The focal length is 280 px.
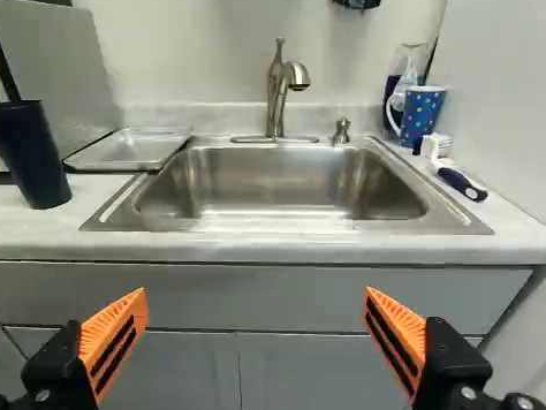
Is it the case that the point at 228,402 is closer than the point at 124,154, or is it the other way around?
the point at 228,402

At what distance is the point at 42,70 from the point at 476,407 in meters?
0.749

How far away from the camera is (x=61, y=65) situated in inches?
22.76

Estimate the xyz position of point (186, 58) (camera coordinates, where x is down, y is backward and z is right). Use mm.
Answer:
(-419, -812, -251)

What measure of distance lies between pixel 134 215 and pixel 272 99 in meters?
0.502

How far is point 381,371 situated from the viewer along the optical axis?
21.12 inches

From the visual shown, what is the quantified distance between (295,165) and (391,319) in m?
0.684

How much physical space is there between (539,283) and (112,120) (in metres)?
1.005

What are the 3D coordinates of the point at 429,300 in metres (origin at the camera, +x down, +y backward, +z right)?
(0.152, -0.440, 0.247)

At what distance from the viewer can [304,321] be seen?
463 millimetres

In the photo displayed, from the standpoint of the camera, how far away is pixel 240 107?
85.9 centimetres

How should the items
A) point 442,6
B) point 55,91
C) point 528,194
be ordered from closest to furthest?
point 528,194
point 55,91
point 442,6

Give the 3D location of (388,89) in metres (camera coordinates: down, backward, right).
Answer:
(-0.316, -0.818, 0.317)

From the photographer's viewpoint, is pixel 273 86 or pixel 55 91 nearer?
pixel 55 91

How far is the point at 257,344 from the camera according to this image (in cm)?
49.2

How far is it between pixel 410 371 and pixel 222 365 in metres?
0.497

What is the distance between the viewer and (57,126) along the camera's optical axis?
555mm

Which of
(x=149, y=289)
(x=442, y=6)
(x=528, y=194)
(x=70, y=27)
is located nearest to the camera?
(x=149, y=289)

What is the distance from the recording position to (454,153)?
669mm

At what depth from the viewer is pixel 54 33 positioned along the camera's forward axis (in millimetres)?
557

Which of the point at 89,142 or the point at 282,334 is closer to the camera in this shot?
the point at 282,334

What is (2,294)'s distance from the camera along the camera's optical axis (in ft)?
1.371

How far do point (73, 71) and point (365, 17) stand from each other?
2.425 ft
